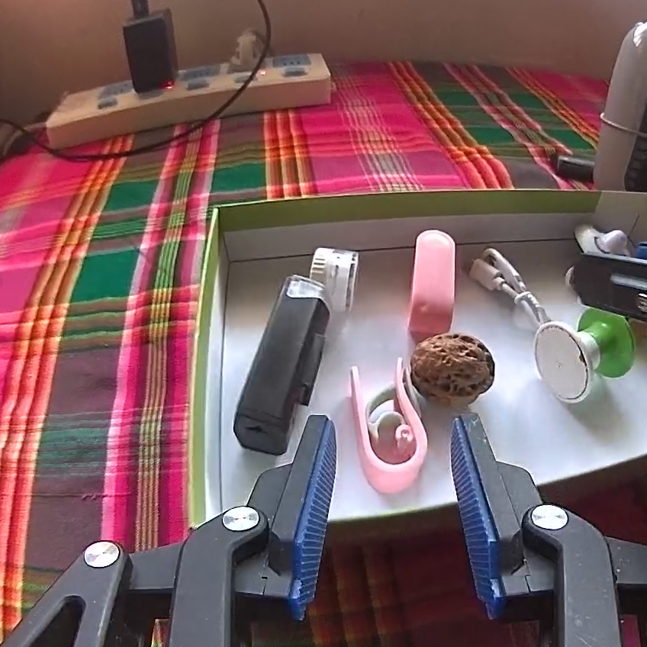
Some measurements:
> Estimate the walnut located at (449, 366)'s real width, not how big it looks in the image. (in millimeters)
About 31 mm, judging by the image.
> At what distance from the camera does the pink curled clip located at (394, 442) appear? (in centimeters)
Around 15.6 cm.
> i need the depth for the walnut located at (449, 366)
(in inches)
Close to 6.4 in.
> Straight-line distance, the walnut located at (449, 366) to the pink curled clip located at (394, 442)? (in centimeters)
I'd say 3.2 cm.
